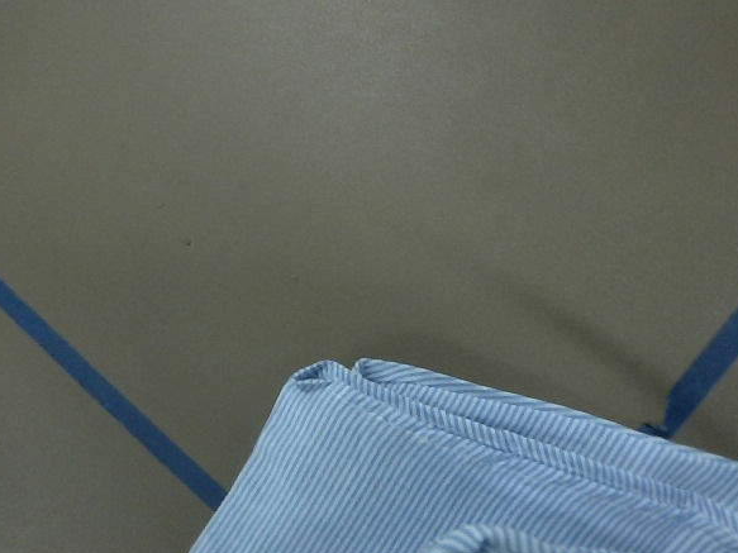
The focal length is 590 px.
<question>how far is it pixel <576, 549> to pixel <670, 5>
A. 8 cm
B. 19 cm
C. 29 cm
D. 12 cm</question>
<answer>B</answer>
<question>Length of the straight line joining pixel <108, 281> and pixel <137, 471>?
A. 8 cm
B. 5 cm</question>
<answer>A</answer>
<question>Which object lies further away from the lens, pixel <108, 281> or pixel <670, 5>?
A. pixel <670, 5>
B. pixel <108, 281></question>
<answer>B</answer>
